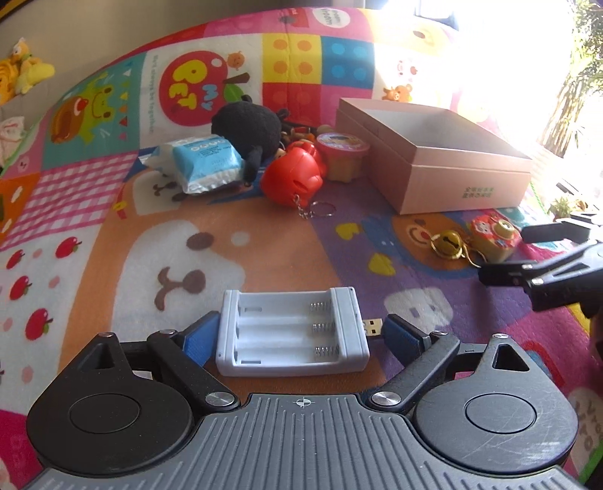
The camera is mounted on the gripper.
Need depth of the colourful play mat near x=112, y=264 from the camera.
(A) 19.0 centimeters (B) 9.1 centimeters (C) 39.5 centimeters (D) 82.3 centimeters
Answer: A
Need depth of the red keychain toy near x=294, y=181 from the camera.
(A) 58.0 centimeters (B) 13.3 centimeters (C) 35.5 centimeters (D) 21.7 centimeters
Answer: D
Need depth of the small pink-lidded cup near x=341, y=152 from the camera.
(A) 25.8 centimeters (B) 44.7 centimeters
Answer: A
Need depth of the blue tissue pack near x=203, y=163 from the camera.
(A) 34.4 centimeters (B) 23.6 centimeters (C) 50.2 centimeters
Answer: B
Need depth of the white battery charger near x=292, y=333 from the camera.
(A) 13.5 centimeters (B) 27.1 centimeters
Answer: A
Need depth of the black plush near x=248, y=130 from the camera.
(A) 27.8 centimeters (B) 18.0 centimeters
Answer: A
